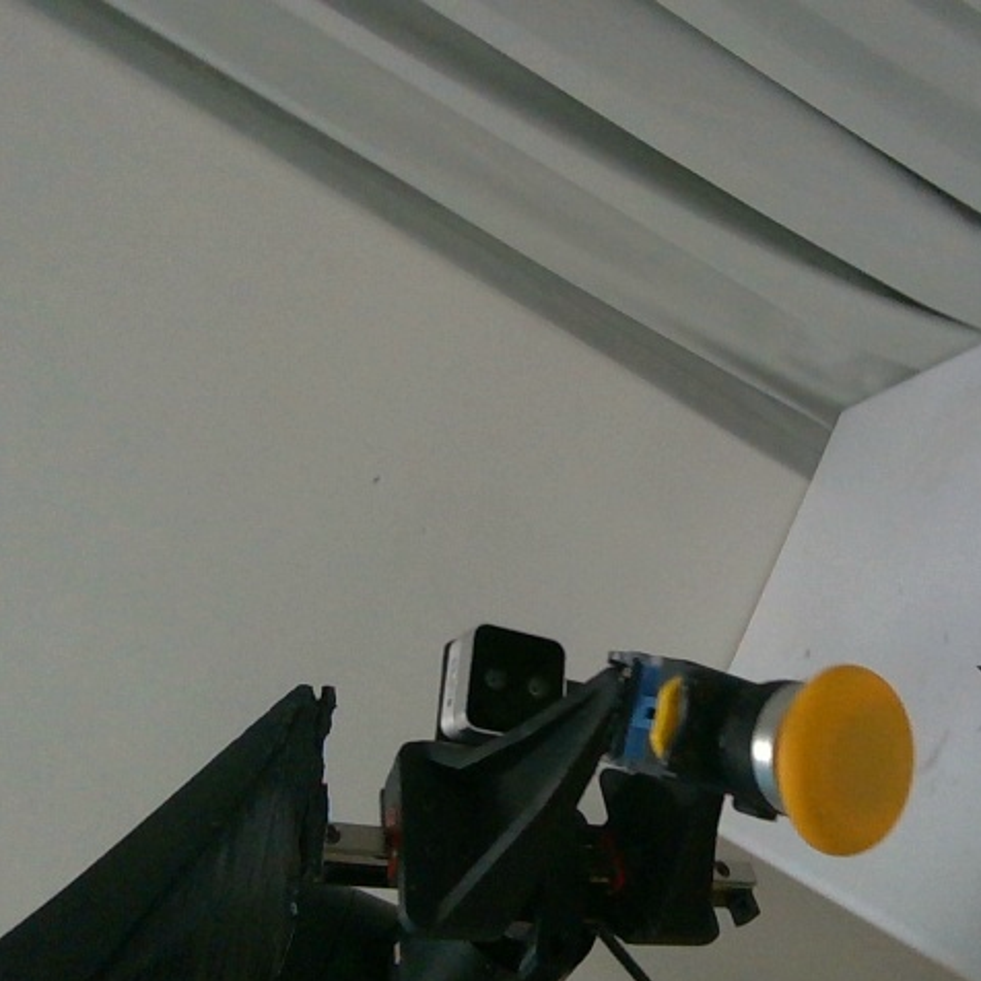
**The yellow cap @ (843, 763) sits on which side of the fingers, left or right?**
right

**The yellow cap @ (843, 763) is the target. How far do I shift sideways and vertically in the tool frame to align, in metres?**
right 0.044 metres, down 0.047 metres

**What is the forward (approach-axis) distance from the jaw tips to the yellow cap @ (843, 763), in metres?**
0.031 metres

